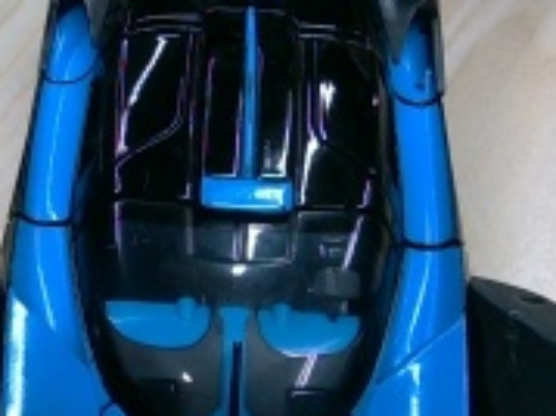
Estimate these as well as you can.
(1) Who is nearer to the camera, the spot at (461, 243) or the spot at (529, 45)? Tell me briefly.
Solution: The spot at (461, 243).
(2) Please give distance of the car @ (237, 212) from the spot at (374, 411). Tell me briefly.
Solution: I get 0.027 m.
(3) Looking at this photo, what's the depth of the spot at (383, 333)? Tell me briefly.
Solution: Maybe 0.080 m.
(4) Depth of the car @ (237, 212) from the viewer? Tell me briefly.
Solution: Roughly 0.078 m.
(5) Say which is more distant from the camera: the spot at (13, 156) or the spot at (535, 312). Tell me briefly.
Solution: I think the spot at (13, 156).
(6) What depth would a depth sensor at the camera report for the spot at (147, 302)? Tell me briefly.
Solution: 0.075 m.
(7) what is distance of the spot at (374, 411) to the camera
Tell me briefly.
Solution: I'd say 0.076 m.
